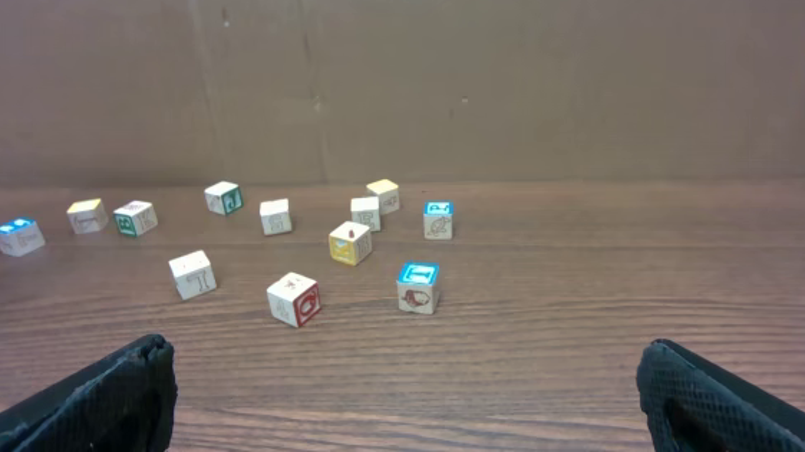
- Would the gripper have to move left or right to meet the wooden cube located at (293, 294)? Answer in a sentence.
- In the photo, the wooden cube located at (293, 294) is found to the left of the gripper.
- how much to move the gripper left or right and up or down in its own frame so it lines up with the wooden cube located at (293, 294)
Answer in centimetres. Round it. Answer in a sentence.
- The sideways and vertical offset from the gripper's axis to the wooden cube located at (293, 294) is 10 centimetres to the left and 16 centimetres down.
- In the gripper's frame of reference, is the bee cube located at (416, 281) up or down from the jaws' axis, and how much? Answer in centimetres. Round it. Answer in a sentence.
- The up/down offset of the bee cube located at (416, 281) from the tool axis, in the tool frame, is 16 centimetres down.
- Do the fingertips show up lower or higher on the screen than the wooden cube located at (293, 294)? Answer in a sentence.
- The fingertips are lower in the photo.
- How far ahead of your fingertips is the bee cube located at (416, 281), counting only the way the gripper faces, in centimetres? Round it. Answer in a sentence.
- Counting only the direction the gripper points, the bee cube located at (416, 281) is ahead of the jaw tips by 25 centimetres.
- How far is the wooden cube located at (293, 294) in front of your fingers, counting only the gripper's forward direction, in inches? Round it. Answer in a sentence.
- The approach depth from the fingertips to the wooden cube located at (293, 294) is about 9 inches.
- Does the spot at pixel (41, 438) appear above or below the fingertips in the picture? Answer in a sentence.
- The spot at pixel (41, 438) appears below the fingertips in the picture.
